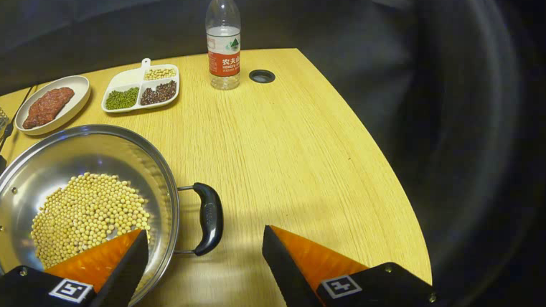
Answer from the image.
Can you tell how far the pot at pixel [78, 201] is from the camera?

22cm

Find the distance between point [138, 154] and the camera.

24cm

How far do you reckon the tabletop at pixel [286, 161] is from point [366, 229]?

15cm

Please report the distance between the lens and the tabletop at pixel [286, 161].

32cm

The divided dish at pixel [140, 88] and point [78, 139]: which of them is farther from the lens?

The divided dish at pixel [140, 88]

Tell me how far into the scene point [69, 163] sits, measured from the camera.

23cm

Of point [366, 229] and point [90, 98], which lies nearer to the camera?

Point [366, 229]

